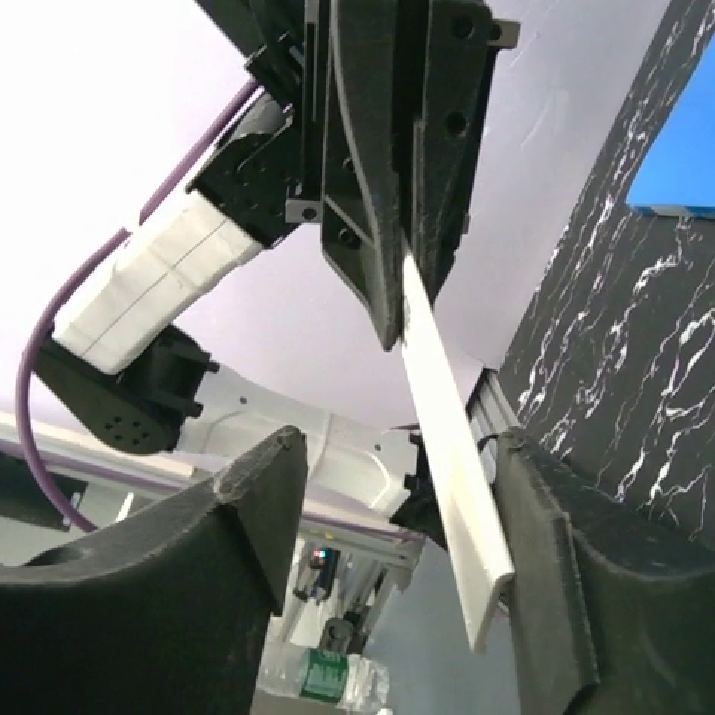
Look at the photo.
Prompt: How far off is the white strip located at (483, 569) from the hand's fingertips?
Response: I'd put it at 36 mm.

